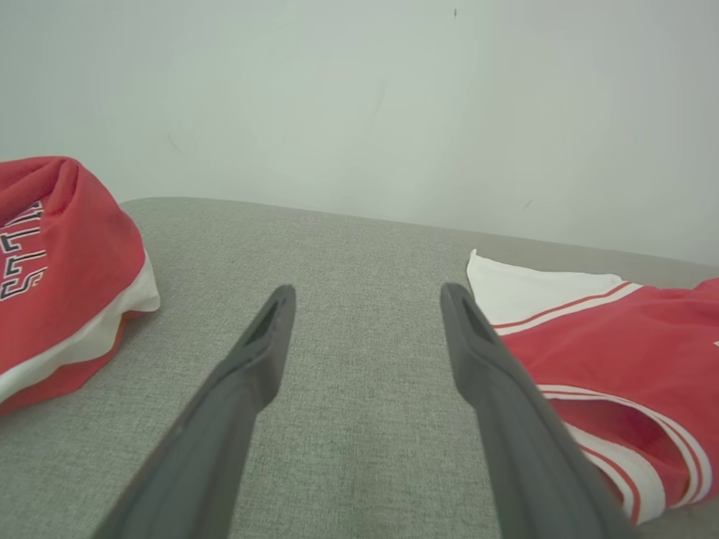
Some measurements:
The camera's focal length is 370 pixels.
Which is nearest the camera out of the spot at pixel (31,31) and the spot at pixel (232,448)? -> The spot at pixel (232,448) sits closer.
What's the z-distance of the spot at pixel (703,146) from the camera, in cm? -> Around 55.3 cm.
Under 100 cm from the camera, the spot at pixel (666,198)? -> yes
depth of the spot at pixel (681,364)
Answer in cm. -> Close to 19.8 cm.
